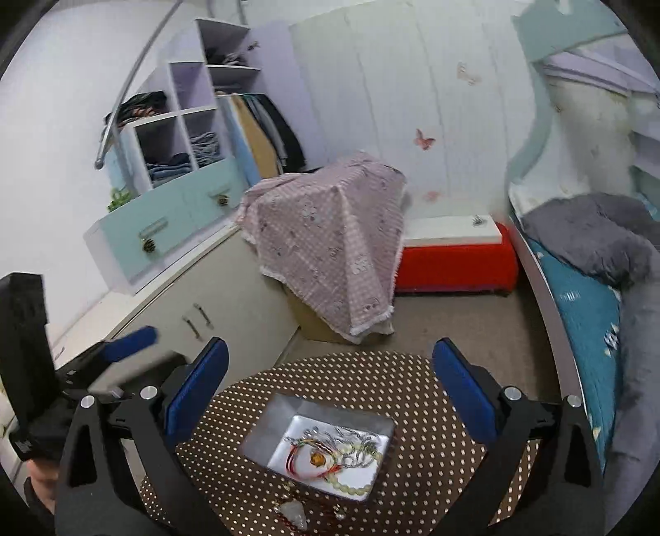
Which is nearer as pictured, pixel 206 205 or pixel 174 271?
pixel 174 271

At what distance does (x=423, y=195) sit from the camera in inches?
57.19

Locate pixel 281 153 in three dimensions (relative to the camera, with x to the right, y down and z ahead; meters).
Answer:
(-0.262, -0.642, 1.293)

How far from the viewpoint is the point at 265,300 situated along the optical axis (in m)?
1.18

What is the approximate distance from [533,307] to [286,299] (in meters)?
1.40

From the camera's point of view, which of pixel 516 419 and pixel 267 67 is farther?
pixel 267 67

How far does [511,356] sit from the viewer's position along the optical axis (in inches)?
36.41

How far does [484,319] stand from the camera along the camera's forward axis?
116.9cm

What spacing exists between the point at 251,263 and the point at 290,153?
0.70 meters

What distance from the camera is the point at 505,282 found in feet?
3.87

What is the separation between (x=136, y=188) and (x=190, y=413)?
3.240 ft

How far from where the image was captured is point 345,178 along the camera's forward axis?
0.95 meters

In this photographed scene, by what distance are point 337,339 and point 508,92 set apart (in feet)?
5.62

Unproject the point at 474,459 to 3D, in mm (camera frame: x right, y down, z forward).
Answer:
(159, 208, 185)

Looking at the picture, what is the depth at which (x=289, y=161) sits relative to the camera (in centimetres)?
134.1

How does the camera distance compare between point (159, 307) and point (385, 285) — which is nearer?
point (159, 307)

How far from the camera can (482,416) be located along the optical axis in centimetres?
6.0

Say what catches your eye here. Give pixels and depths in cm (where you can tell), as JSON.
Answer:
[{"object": "small metal tin", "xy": [313, 408], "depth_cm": 26.1}, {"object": "low cabinet", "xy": [215, 297], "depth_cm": 90.3}, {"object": "round table", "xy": [413, 382], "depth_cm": 30.2}, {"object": "pale bead bracelet", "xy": [351, 490]}, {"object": "pale pendant", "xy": [292, 511]}]
